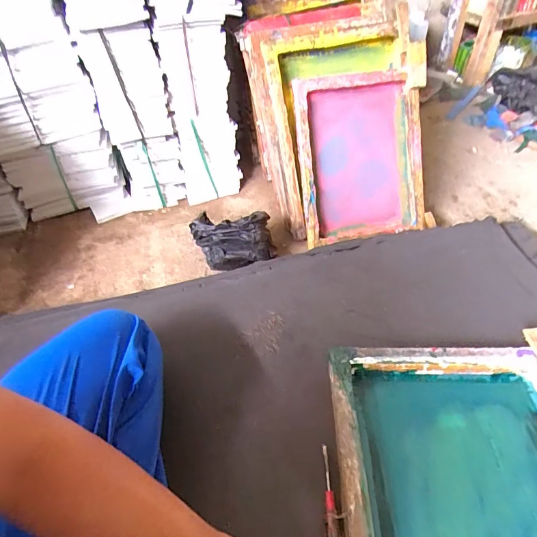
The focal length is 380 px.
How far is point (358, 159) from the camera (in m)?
0.915
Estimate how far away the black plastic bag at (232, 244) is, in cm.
86.8
